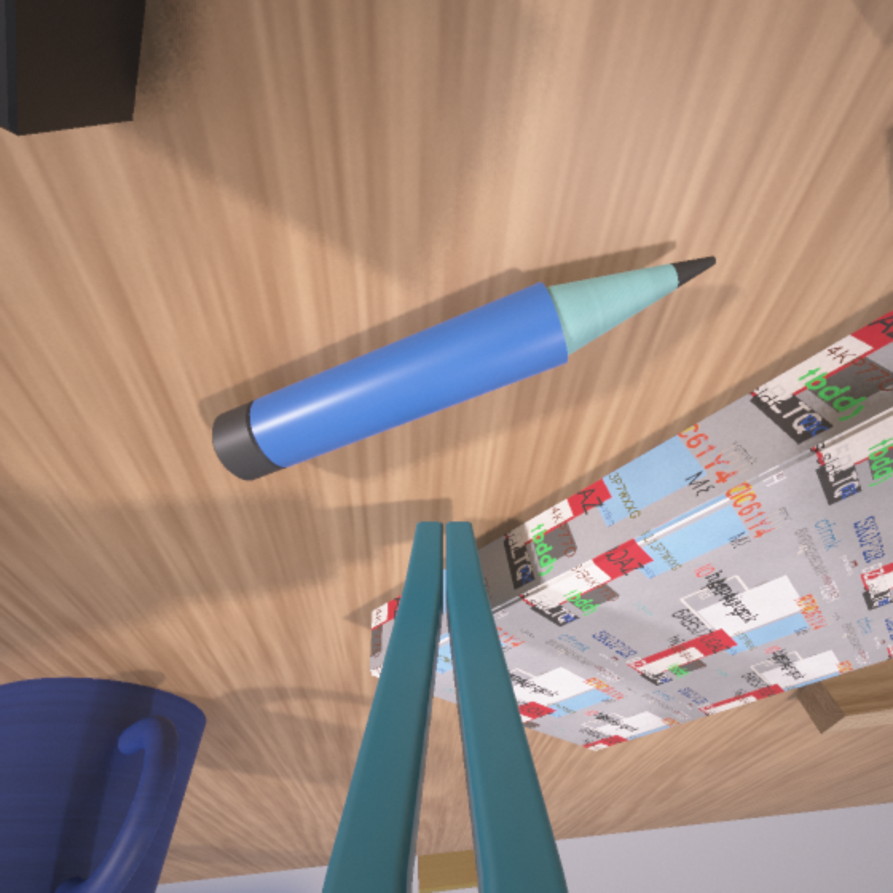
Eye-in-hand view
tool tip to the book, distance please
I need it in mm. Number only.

69

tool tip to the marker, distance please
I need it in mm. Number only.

58

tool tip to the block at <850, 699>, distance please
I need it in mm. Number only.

272

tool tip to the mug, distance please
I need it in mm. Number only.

159

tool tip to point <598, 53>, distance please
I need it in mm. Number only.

103

